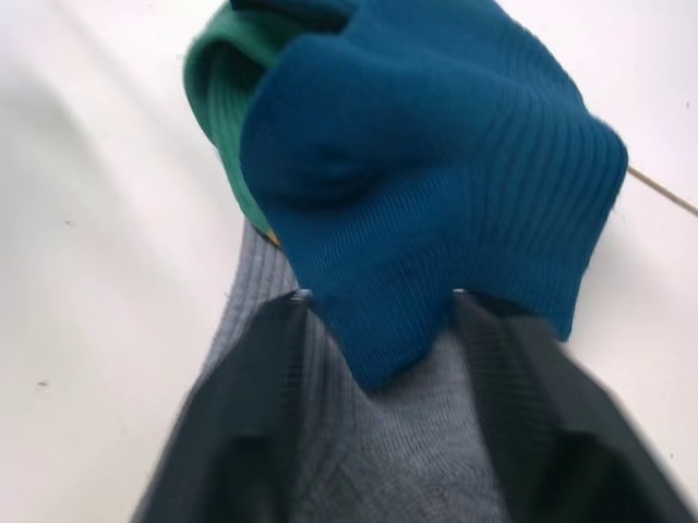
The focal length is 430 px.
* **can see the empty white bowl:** nope
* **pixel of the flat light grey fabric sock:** 383,436
